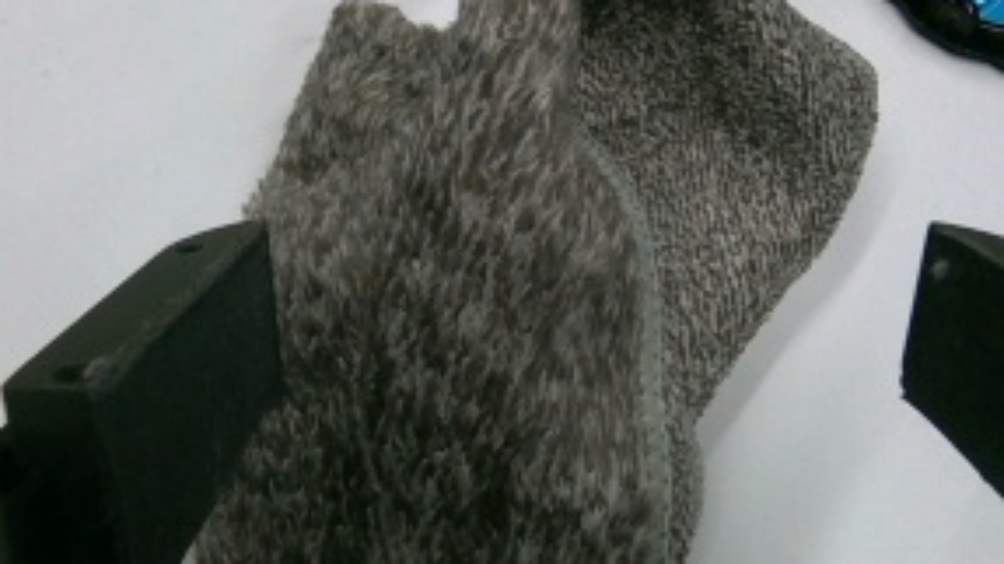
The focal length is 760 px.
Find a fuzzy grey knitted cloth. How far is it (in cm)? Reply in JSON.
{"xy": [557, 187], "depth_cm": 12.4}
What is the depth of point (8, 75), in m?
0.207
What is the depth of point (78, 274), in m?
0.178
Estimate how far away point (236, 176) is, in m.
0.195
